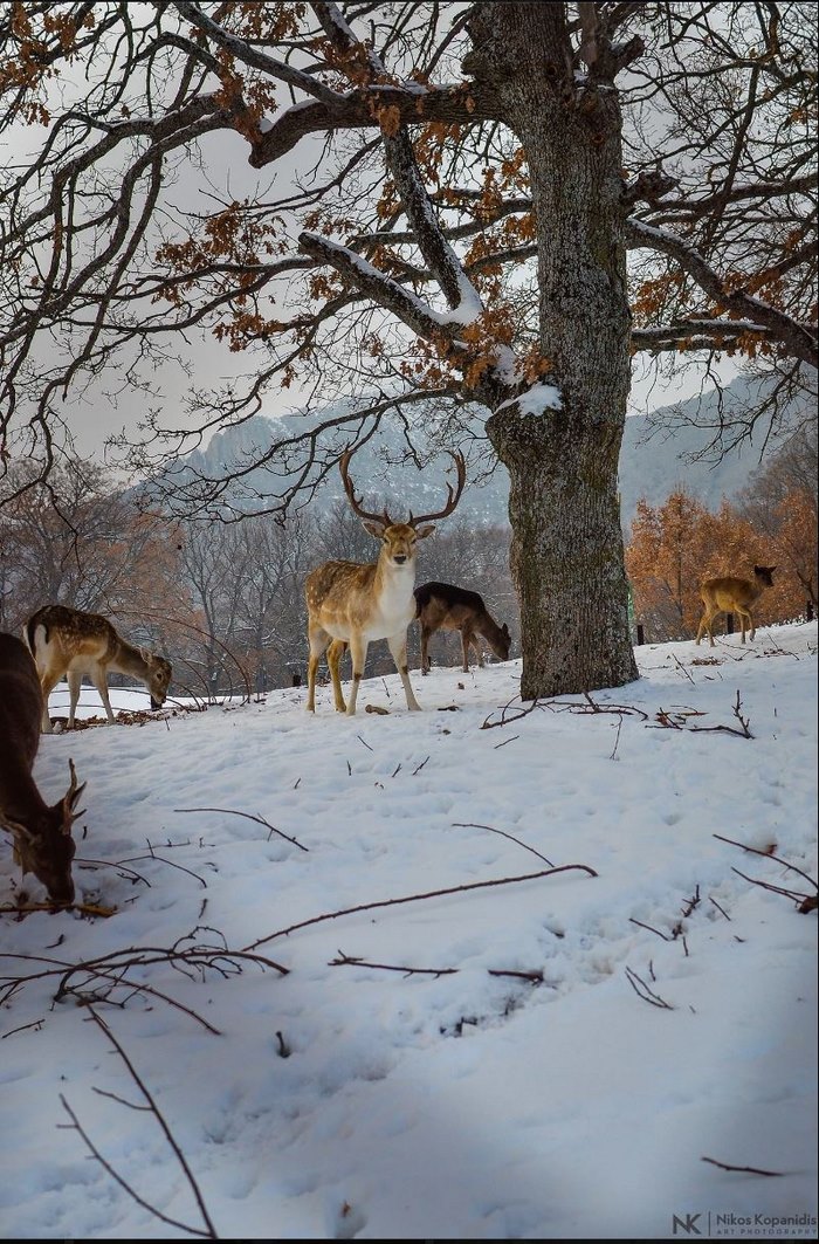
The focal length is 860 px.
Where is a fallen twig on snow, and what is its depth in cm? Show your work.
Location: (419, 899)
Edges: (245, 948), (593, 868)
Span in the image = sqrt((593 - 245)^2 + (948 - 868)^2) = 357 px
True span: about 110.0 cm
Distance = focal length * true span / span in the image = 860 * 110.0 / 357 = 265.0 cm
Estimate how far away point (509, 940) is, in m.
2.799
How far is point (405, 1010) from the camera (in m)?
2.911
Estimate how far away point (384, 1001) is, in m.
2.923
